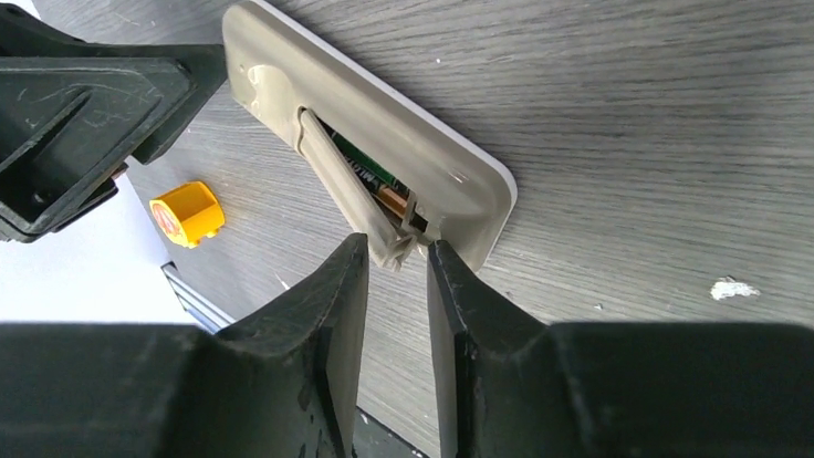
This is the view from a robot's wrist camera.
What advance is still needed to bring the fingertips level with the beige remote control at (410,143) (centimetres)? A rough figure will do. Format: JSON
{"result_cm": 2}

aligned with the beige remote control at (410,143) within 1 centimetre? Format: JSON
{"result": false}

